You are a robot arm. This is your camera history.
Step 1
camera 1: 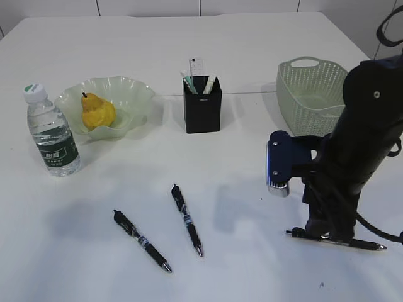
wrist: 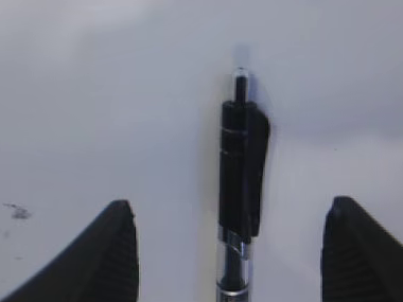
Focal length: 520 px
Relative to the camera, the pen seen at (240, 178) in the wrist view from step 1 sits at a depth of 17.0 centimeters.
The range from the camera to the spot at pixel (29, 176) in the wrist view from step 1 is 17.7 centimeters.
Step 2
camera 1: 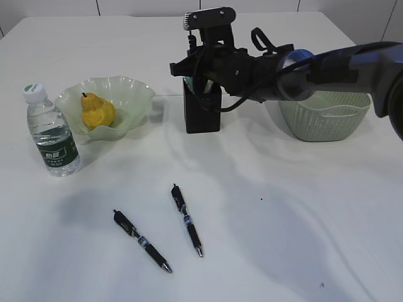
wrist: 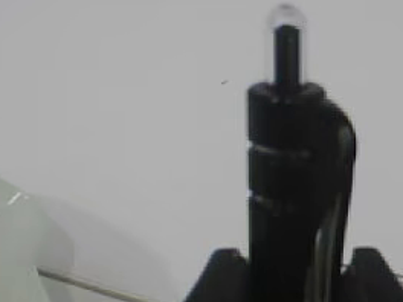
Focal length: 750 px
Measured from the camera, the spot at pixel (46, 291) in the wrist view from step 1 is 8.4 centimeters away.
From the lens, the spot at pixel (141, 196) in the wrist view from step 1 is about 18.1 centimeters away.
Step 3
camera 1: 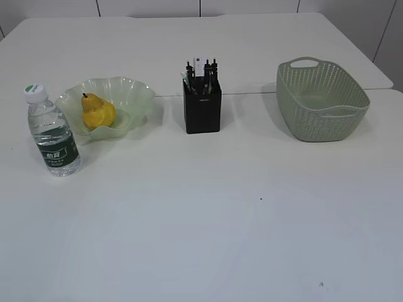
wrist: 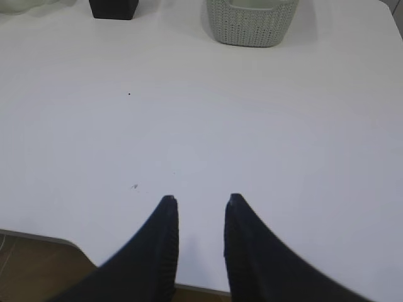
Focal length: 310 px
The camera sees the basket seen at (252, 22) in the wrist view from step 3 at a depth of 48.8 centimeters.
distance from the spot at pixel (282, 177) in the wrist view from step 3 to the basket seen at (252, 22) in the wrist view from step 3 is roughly 25.6 centimeters
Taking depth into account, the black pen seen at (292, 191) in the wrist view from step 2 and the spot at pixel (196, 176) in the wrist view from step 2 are 29.2 centimeters apart.
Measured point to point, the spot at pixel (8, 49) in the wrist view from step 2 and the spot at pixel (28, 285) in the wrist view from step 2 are 26.2 centimeters apart.
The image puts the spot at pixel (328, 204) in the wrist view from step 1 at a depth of 18.5 centimeters.
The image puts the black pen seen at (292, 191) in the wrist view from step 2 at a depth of 10.5 centimeters.
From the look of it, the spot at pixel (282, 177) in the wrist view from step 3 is 37.7 centimeters from the camera.
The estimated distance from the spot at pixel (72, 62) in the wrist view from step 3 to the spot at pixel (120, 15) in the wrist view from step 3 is 14.0 centimeters.
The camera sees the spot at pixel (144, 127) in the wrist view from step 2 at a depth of 43.3 centimeters.
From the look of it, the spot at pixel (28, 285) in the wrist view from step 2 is 28.1 centimeters from the camera.
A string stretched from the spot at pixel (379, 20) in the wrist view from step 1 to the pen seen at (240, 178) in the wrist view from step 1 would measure 6.8 centimeters.
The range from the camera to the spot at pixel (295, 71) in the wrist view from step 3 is 49.7 centimeters.
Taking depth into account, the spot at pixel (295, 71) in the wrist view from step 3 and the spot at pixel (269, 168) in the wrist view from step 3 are 19.4 centimeters apart.
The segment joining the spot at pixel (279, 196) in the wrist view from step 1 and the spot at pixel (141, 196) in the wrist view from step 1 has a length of 4.8 centimeters.
